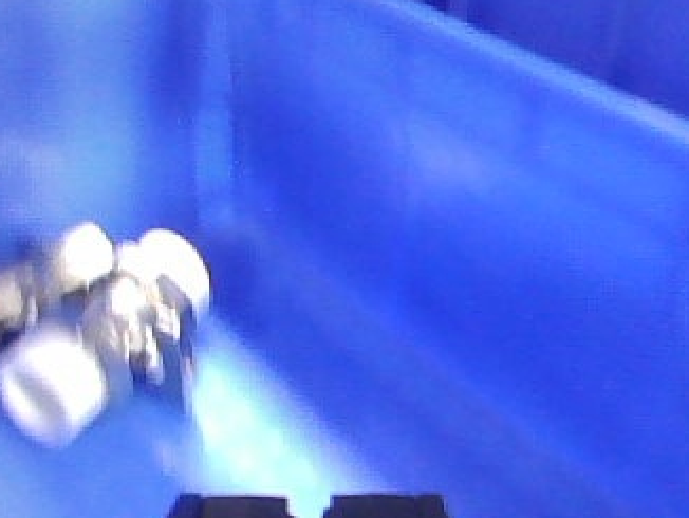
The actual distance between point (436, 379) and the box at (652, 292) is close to 12.3 cm.
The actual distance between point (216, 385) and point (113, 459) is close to 6.0 cm.
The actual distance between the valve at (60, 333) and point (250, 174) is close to 15.2 cm.
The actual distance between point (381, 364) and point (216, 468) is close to 9.2 cm.
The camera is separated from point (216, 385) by 45.1 cm.
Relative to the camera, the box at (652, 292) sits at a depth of 35.7 cm.
